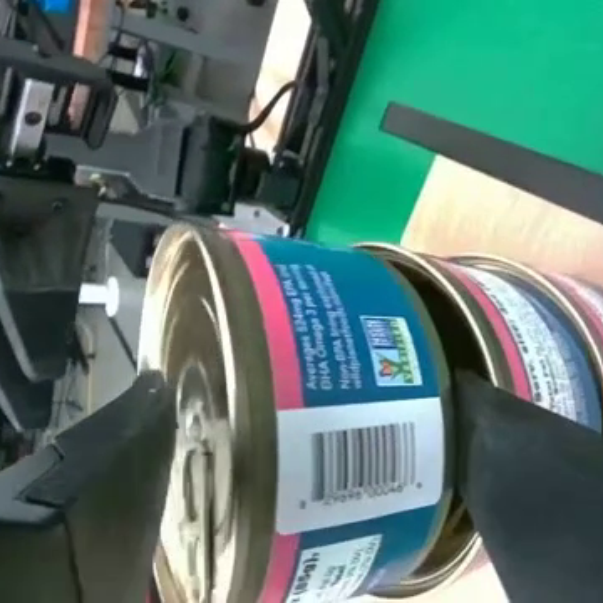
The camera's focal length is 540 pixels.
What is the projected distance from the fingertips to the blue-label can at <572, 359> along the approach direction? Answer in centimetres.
1.3 cm forward.

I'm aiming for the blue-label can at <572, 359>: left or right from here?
For the blue-label can at <572, 359>, it's right.

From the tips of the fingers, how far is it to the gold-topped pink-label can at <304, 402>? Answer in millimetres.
21 mm, roughly.

